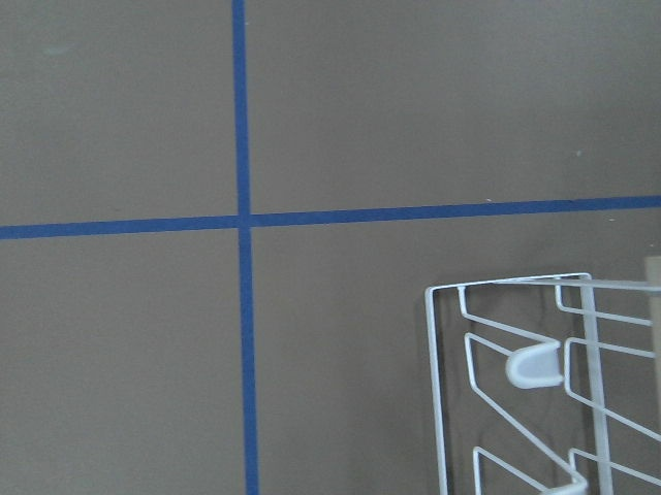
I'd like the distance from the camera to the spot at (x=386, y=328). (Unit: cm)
I'd estimate 37.8 centimeters.

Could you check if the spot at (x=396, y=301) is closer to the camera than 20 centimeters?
no

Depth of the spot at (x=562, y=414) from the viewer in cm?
The depth is 38.2 centimeters.

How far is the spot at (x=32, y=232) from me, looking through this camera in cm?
Estimated at 36.4 centimeters.

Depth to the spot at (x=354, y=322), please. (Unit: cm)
The depth is 37.7 centimeters.

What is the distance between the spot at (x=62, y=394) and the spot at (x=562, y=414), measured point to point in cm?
38.7 centimeters or so.

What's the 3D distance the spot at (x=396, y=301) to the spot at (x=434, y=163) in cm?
11.6 centimeters

